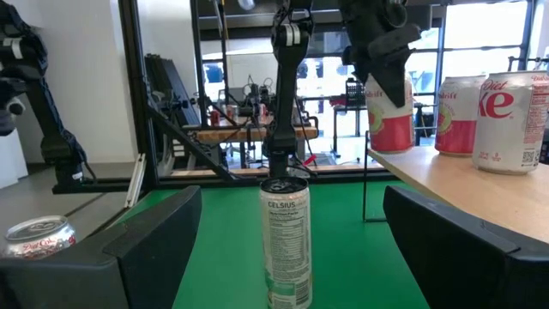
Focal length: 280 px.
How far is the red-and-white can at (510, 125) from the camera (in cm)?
33.2
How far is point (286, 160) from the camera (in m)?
0.784
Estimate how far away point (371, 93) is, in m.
0.411
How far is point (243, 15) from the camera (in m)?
4.119
